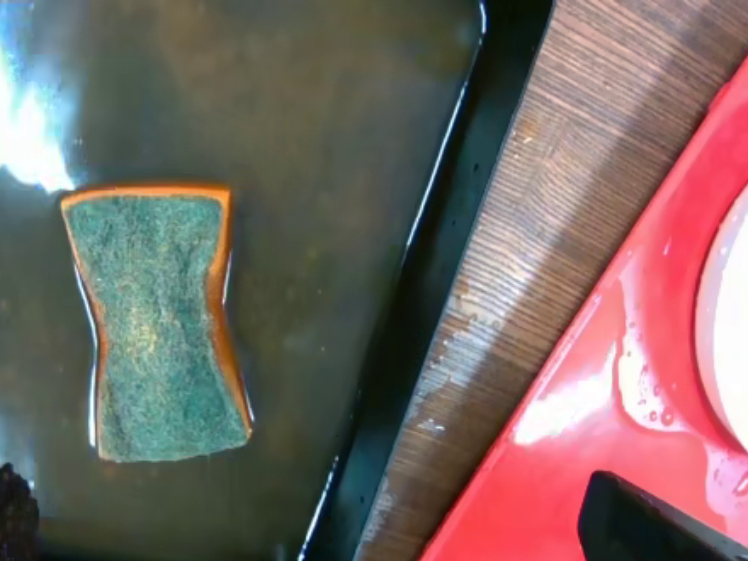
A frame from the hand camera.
which direction does the green-topped sponge need to be dragged to reach the red tray located at (561, 459), right or left?
right

quick one: in the image, would the red tray located at (561, 459) go down or up to get to the green-topped sponge?
up

Looking at this image, is the green-topped sponge too wide for a gripper whose fingers open to 0.11 m? Yes or no?
no

